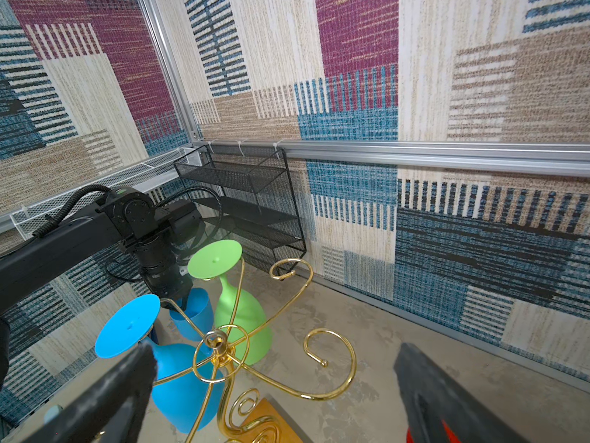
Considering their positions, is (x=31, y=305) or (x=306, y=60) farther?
(x=31, y=305)

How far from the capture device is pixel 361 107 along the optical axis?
47.5cm

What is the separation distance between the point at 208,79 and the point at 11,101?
16.65 inches

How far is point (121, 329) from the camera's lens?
268mm

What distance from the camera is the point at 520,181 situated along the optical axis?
1.331ft

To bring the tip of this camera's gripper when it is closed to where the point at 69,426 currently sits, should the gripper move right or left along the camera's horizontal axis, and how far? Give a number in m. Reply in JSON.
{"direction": "left", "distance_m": 0.049}

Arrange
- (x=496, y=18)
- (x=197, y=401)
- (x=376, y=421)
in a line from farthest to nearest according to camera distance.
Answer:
(x=376, y=421), (x=496, y=18), (x=197, y=401)

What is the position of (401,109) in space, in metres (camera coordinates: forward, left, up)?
(0.440, -0.181, 0.179)

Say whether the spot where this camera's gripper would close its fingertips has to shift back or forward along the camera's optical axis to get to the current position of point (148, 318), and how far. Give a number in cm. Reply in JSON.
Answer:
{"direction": "forward", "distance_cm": 17.4}

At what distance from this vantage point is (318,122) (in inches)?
21.18

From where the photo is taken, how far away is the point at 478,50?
0.35 meters

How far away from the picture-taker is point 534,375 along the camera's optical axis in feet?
1.60

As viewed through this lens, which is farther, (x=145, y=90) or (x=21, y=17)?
(x=145, y=90)

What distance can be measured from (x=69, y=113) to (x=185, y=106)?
0.30 metres

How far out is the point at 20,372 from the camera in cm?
57.0

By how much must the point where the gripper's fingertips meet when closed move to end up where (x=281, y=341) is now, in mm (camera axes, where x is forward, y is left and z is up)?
(512, 28, -221)

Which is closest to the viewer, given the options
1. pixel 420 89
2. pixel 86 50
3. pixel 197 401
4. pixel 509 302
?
pixel 197 401

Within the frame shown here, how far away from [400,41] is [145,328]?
50.4cm

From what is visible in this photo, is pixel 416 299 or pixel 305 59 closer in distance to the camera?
pixel 305 59

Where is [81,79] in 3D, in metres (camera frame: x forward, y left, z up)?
(0.562, 0.521, 0.321)

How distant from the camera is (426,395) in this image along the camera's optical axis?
8.2 centimetres

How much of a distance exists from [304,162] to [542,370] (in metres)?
0.60

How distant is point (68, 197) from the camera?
0.56 meters

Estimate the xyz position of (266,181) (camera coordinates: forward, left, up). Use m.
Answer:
(0.550, 0.065, 0.083)

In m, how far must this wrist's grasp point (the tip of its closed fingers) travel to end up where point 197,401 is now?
0.28

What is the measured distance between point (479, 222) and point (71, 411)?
0.56 metres

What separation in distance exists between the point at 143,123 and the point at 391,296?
2.699 ft
